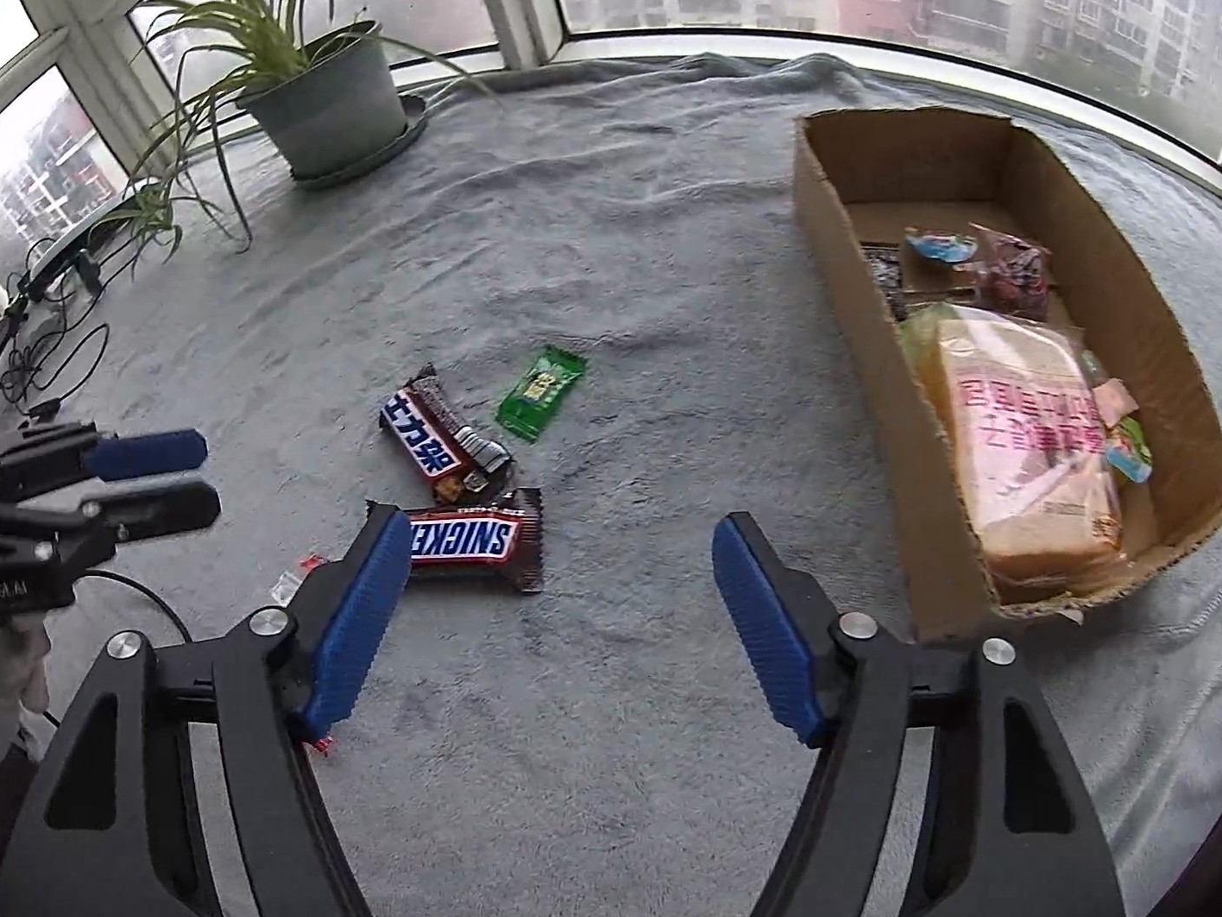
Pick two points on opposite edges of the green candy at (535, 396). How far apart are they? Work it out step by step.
Actual size ≈ 4.7 cm
Edges: (510, 431), (568, 352)
Size in the image = √((568 - 510)² + (431 - 352)²) = 98 px
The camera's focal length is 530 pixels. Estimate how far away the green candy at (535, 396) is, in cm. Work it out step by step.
Distance = focal length × actual size / size in the image = 530 × 4.7 / 98 = 25.4 cm
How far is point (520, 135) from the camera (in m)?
0.400
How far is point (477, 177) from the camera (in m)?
0.366
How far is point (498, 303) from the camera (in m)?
0.292
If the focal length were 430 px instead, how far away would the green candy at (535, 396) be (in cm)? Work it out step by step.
Distance = focal length × actual size / size in the image = 430 × 4.7 / 98 = 20.6 cm
